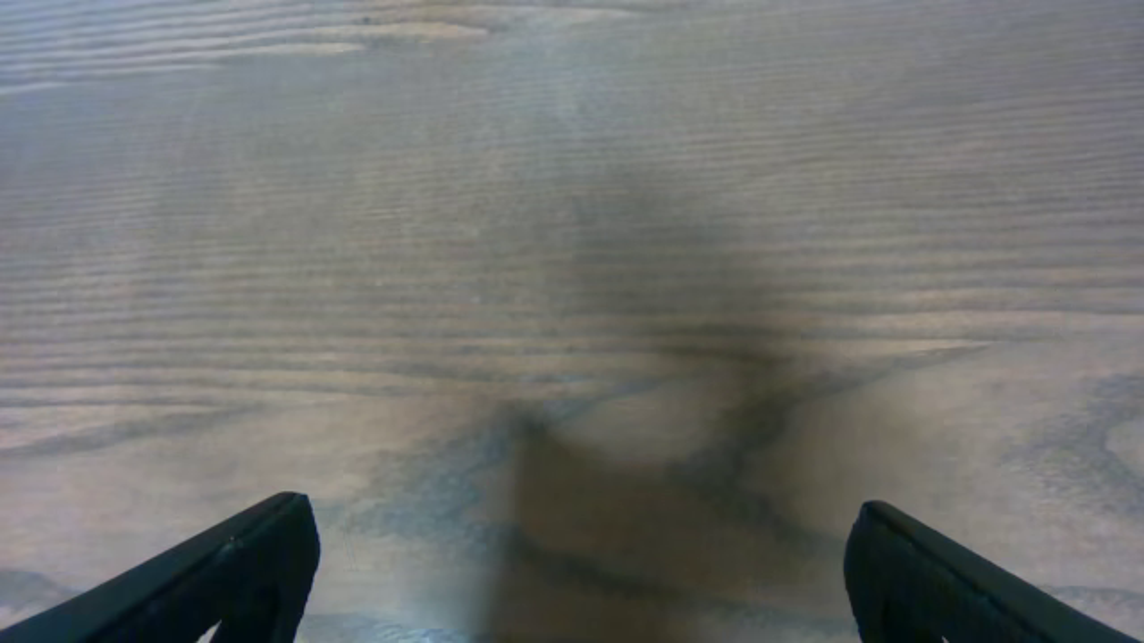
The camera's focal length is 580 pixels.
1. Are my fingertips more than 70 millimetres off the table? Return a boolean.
true
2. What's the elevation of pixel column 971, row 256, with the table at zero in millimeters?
0 millimetres
